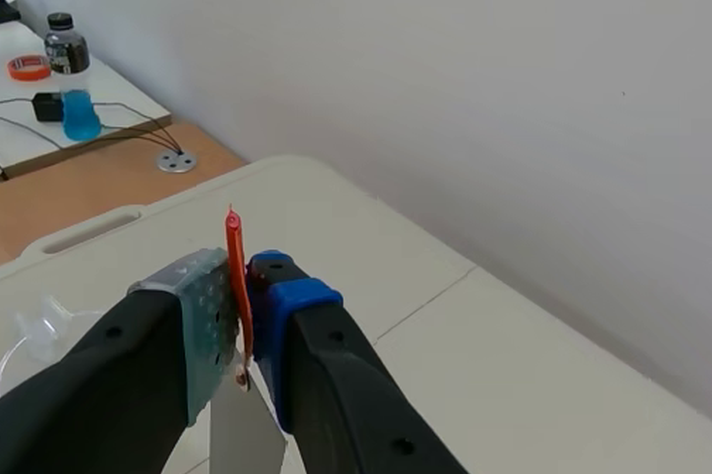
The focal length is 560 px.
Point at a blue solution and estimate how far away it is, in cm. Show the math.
Pixel: (81, 120)
Edges: (80, 90), (83, 139)
Apparent size = sqrt((83 - 80)**2 + (139 - 90)**2) = 49 px
Actual size ~ 9.0 cm
Distance = focal length * actual size / apparent size = 560 * 9.0 / 49 = 102.9 cm
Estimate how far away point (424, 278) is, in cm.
53.1
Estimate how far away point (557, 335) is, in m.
0.491
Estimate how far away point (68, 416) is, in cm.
7.0
